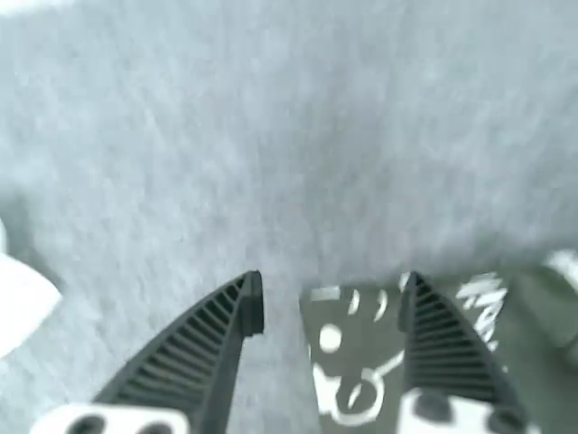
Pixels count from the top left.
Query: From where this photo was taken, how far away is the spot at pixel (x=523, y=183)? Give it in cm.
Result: 24.4
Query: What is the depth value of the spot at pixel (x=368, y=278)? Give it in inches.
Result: 9.1
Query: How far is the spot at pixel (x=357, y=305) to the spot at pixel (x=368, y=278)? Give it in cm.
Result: 1.6
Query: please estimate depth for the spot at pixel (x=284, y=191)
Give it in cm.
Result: 24.0
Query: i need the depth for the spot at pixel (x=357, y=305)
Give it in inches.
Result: 9.0
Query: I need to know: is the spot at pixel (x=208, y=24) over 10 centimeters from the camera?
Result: yes
